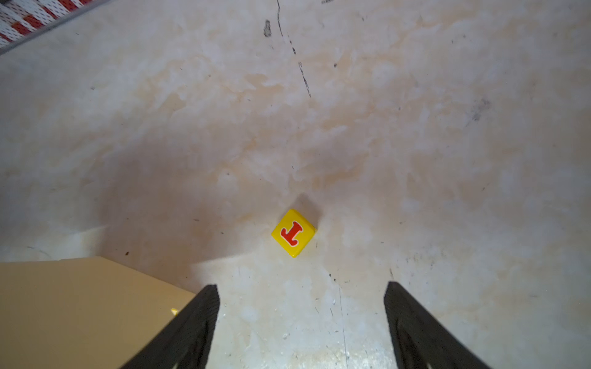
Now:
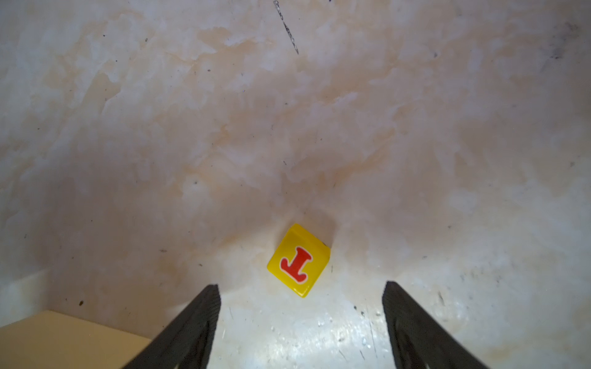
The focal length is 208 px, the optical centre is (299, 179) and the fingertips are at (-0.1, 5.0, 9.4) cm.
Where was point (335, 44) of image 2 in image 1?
[335, 94]
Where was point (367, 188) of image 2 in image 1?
[347, 190]
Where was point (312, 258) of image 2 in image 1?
[303, 230]
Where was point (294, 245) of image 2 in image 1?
[292, 220]
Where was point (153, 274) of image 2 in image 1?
[186, 236]
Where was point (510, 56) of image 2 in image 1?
[446, 115]
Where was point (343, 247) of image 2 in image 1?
[326, 230]
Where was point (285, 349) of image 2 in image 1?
[275, 302]
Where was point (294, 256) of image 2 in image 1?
[291, 227]
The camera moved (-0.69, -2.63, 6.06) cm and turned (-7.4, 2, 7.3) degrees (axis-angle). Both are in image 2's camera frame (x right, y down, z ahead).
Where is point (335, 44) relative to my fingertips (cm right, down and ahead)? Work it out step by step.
Match in image 1: (335, 94)
Lens distortion: small, but non-square pixels can throw off triangulation
Depth by eye ≈ 14.2 cm
Right of the camera ≈ 2.5 cm
Down from the camera ≈ -8.7 cm
Offset = (right, down, depth) − fingertips = (2.5, -8.7, 14.2) − (-0.1, 5.0, 9.4) = (2.6, -13.7, 4.8) cm
Between the fingers? no
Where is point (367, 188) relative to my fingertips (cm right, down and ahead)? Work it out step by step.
Match in image 1: (347, 190)
Lens distortion: small
With the camera's turn undone = (347, 190) rotated by (7.4, -2, -7.3) degrees = (339, 157)
Disparity in y = 157 − 188 = -31 px
Pixels from centre = 157 − 179 = -22 px
Depth = (focal length × move down − pixels from centre × move ahead) / disparity = (208 × (-2.63) − (-22) × 6.06) / (-31) = (-547.04 − (-133.32)) / (-31) = -413.72 / (-31) = 13.3 cm
Right of the camera = (x − centre x) × depth / focal length = (367 − 299) × 13.3 / 208 = 4.3 cm
Down from the camera = (y − centre y) × depth / focal length = (188 − 179) × 13.3 / 208 = 0.6 cm
Offset = (right, down, depth) − fingertips = (4.3, 0.6, 13.3) − (-0.1, 5.0, 9.4) = (4.4, -4.4, 3.9) cm
Between the fingers? no
